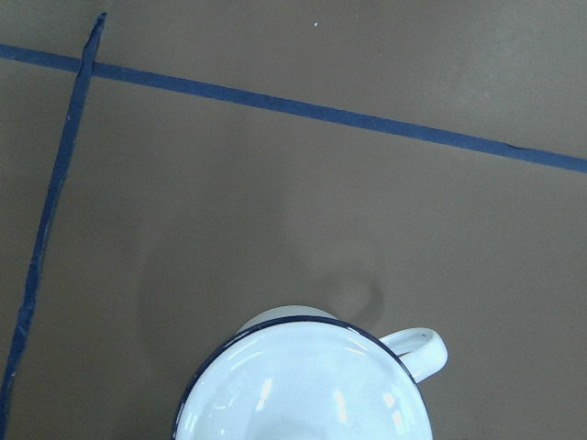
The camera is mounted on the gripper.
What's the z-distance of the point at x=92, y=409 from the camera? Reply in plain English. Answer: In this image, the depth of the point at x=92, y=409 is roughly 27.4 cm.
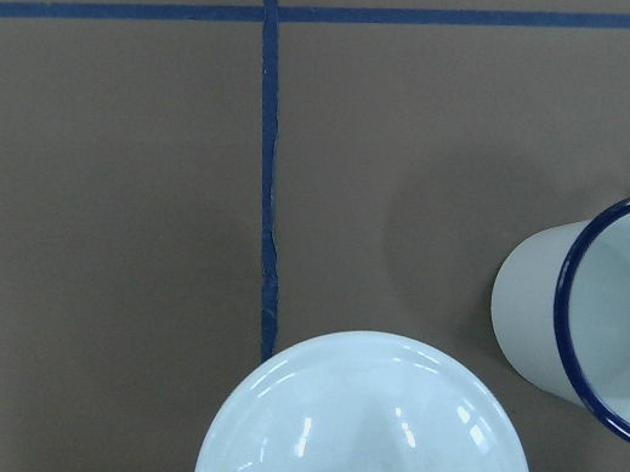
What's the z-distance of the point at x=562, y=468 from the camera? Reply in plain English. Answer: In this image, the depth of the point at x=562, y=468 is roughly 32.6 cm.
